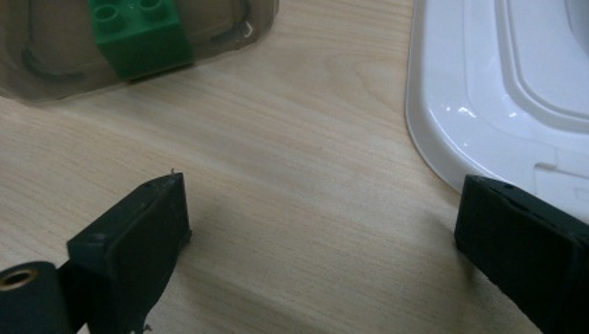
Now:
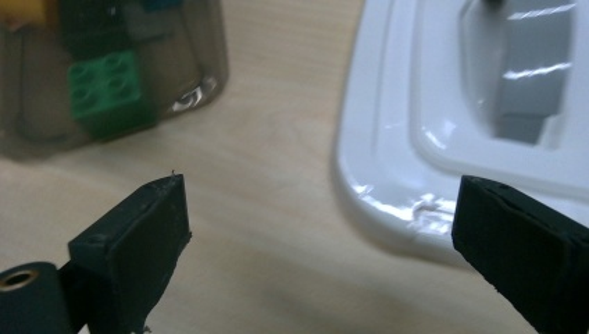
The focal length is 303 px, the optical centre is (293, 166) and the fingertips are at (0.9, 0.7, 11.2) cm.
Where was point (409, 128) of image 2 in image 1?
[501, 70]
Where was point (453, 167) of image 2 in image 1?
[565, 117]
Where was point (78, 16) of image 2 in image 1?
out of view
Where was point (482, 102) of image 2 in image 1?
out of view
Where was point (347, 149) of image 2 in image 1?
[434, 94]
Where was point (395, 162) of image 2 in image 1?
[491, 111]
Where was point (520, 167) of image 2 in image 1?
out of view
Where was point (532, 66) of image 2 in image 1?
out of view
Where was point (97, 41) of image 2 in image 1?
out of view
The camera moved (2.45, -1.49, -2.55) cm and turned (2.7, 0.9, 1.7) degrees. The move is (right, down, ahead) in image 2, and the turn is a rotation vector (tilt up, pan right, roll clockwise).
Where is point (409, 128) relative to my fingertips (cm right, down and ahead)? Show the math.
In image 1: (501, 70)
Lens distortion: small
Corrected for the turn = (501, 70) rotated by (-2.7, -0.9, -1.7) degrees = (489, 81)
Disparity in x = 489 - 409 = 80 px
Pixels from centre = 489 - 293 = 196 px
Depth = (focal length · move right - pixels from centre · move ahead) / disparity = (303 · 2.45 - 196 · (-2.55)) / 80 = (742.35 - (-499.8)) / 80 = 1242.15 / 80 = 15.5 cm
Right of the camera = (x - centre x) · depth / focal length = (409 - 293) · 15.5 / 303 = 5.9 cm
Down from the camera = (y - centre y) · depth / focal length = (128 - 166) · 15.5 / 303 = -1.9 cm
Offset = (right, down, depth) - fingertips = (5.9, -1.9, 15.5) - (0.9, 0.7, 11.2) = (5.0, -2.6, 4.3) cm
If I closed now, would that point be between the fingertips? no
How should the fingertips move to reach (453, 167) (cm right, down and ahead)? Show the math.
In image 1: (565, 117)
Lens distortion: small
Corrected for the turn = (565, 117) rotated by (-2.7, -0.9, -1.7) degrees = (553, 124)
Disparity in x = 553 - 453 = 100 px
Pixels from centre = 553 - 293 = 260 px
Depth = (focal length · move right - pixels from centre · move ahead) / disparity = (303 · 2.45 - 260 · (-2.55)) / 100 = (742.35 - (-663)) / 100 = 1405.35 / 100 = 14.1 cm
Right of the camera = (x - centre x) · depth / focal length = (453 - 293) · 14.1 / 303 = 7.4 cm
Down from the camera = (y - centre y) · depth / focal length = (167 - 166) · 14.1 / 303 = 0.0 cm
Offset = (right, down, depth) - fingertips = (7.4, 0.0, 14.1) - (0.9, 0.7, 11.2) = (6.5, -0.7, 2.9) cm
If I closed now, would that point be between the fingertips? no
